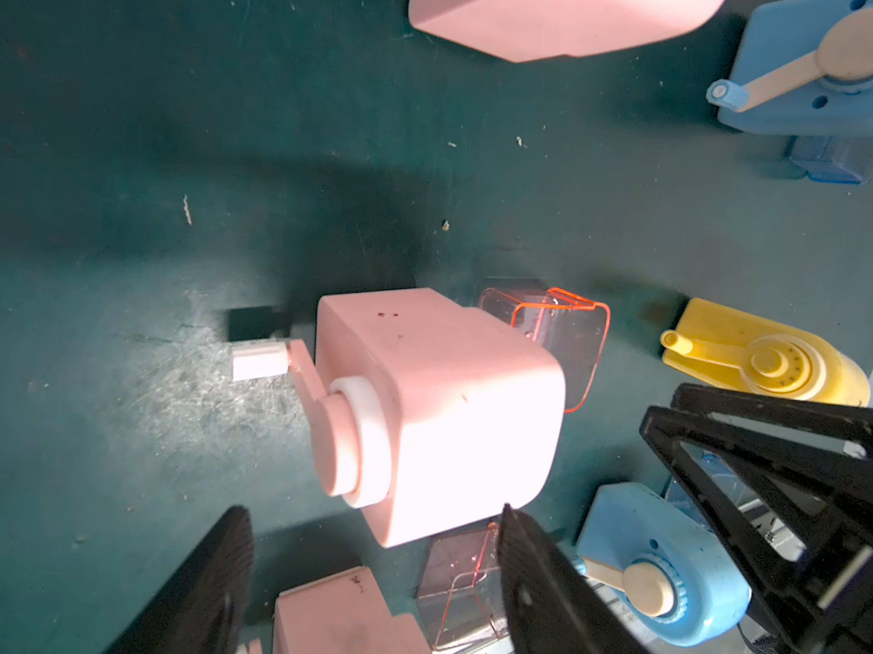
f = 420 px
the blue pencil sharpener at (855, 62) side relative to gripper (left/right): right
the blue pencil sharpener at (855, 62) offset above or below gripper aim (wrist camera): 0.092 m up
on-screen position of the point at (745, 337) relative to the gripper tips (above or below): above
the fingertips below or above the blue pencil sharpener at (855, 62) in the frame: below
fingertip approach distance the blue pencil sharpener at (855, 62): 0.145 m
